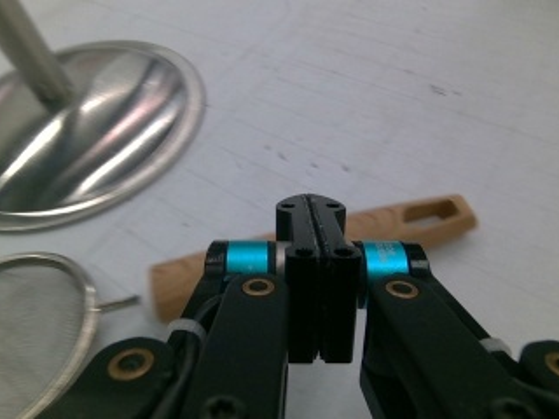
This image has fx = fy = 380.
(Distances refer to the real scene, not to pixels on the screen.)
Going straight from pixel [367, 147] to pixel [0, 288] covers 16.8 cm.
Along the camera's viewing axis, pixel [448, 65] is 21.3 cm out.
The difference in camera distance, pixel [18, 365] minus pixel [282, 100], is -7.4 cm.
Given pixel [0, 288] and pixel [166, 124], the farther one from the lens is pixel [166, 124].
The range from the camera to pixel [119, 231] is 16.2 cm.
